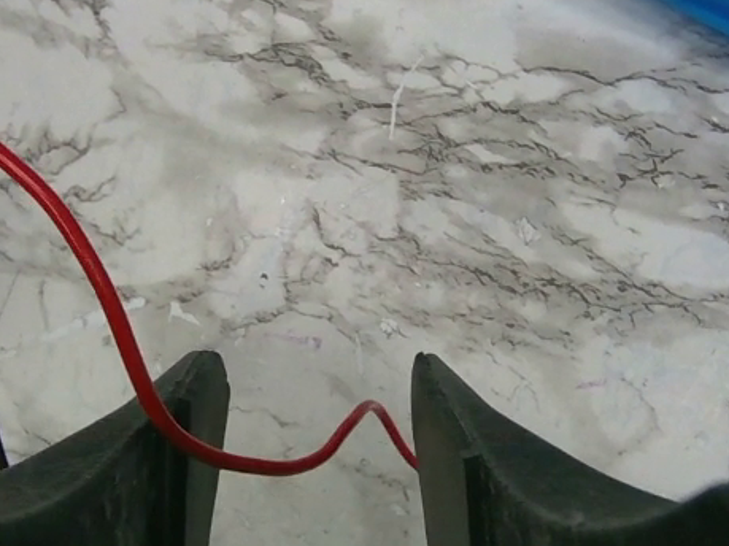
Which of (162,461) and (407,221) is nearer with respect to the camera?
(162,461)

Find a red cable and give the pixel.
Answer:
(80, 242)

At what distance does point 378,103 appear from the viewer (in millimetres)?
311

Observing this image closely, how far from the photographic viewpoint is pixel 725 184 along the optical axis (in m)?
0.268

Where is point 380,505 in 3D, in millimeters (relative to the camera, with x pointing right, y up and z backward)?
(6, -94, -278)

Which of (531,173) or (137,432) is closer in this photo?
(137,432)

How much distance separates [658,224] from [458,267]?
0.079 meters

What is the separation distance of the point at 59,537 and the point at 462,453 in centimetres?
4.9

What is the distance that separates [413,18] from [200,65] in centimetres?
10.6

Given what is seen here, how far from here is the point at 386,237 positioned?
0.979 ft

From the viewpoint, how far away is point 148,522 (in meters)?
0.091

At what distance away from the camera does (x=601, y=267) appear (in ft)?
0.899

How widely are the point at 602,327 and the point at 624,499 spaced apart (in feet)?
0.669

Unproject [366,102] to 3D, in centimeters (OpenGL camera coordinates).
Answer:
(0.0, 7.7, -31.2)

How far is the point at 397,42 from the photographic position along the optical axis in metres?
0.314

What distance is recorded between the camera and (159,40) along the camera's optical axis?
34.7 centimetres

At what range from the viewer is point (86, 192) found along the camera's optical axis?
0.341m

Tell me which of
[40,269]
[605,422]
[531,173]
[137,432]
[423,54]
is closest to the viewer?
[137,432]
